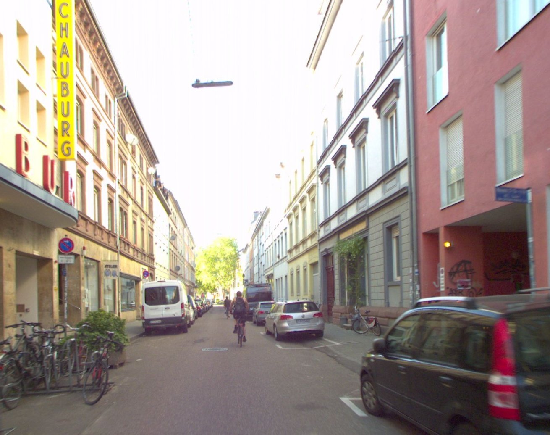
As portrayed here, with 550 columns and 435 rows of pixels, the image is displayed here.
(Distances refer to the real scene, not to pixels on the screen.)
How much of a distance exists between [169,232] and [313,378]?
44522mm

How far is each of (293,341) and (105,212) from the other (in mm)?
12926

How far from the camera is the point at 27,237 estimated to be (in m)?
11.9

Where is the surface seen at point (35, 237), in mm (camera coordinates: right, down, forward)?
(-7773, 583, 12457)

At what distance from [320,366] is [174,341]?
7.54 meters

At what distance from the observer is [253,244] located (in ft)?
227

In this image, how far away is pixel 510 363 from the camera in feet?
10.2

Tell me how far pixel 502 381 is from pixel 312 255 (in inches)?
892

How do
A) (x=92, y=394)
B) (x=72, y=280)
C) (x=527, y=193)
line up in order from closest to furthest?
(x=92, y=394), (x=527, y=193), (x=72, y=280)

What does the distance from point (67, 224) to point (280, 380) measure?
982cm

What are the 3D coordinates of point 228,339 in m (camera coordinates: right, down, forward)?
(-1.75, 4.41, 14.44)

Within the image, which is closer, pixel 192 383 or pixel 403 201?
pixel 192 383

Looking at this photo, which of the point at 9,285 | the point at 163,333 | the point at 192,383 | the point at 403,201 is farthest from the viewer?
the point at 163,333

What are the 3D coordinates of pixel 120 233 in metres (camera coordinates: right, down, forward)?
(-9.48, 0.93, 24.07)

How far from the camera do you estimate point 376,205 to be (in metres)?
15.4

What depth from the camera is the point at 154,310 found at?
17585mm

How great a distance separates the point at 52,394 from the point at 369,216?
42.5 feet

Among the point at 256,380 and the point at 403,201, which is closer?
the point at 256,380

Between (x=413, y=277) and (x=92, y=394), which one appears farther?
(x=413, y=277)

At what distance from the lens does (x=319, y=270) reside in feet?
78.2

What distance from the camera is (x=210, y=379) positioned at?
7.04 meters

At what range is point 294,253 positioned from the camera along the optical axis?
32.2m

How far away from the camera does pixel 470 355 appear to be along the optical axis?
3.34 metres
